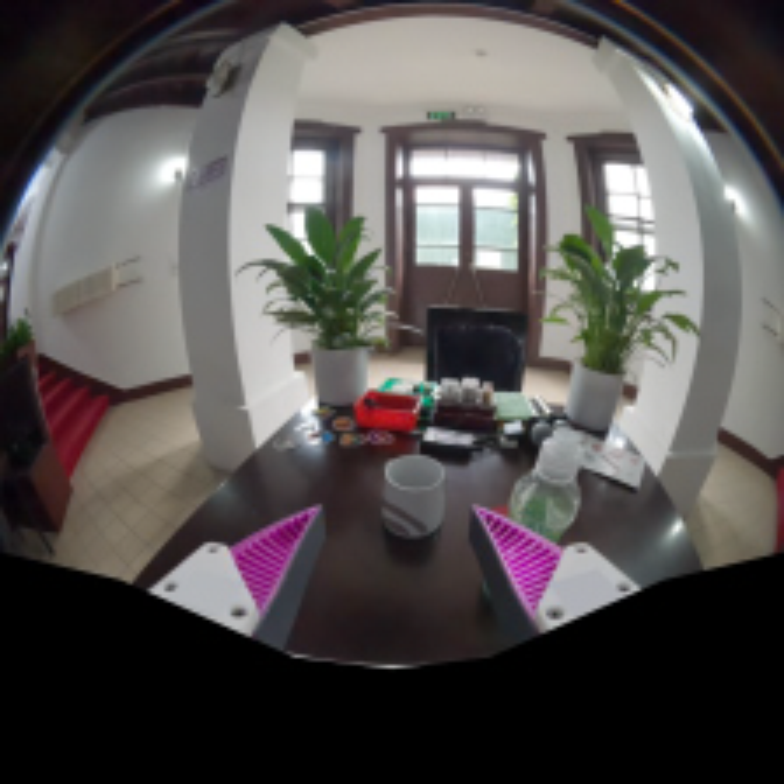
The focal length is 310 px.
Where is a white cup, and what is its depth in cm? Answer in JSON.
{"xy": [414, 498], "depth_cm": 38.2}
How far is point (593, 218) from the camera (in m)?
0.56
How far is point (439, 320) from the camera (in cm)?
129.0
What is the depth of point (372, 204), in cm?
319.4
